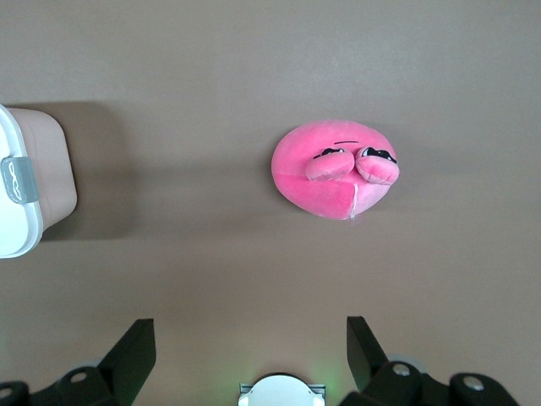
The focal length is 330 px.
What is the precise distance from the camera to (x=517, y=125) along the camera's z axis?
0.540 meters

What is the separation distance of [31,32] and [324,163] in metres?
0.544

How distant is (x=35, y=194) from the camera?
468 millimetres

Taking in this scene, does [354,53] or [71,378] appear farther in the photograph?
[354,53]

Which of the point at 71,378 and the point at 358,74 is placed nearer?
the point at 71,378

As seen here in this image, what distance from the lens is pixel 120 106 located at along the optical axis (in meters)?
0.568

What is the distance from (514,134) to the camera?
1.786 ft

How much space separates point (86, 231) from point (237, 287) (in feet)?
1.031

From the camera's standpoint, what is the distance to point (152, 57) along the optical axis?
21.38 inches

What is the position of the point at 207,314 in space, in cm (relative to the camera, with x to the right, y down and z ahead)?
(-13.4, 22.6, 67.2)

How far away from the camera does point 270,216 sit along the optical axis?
60.7cm

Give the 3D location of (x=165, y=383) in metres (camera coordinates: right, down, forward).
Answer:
(-0.241, 0.402, 0.728)

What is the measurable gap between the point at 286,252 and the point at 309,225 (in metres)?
0.070

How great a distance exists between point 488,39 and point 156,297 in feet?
2.451

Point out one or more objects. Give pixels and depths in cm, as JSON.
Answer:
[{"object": "toy", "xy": [333, 169], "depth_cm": 38.7}, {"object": "box", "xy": [25, 194], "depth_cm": 45.5}]

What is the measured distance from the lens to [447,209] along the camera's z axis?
0.585 m

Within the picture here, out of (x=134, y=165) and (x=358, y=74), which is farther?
(x=134, y=165)

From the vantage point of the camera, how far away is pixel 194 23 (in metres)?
0.526
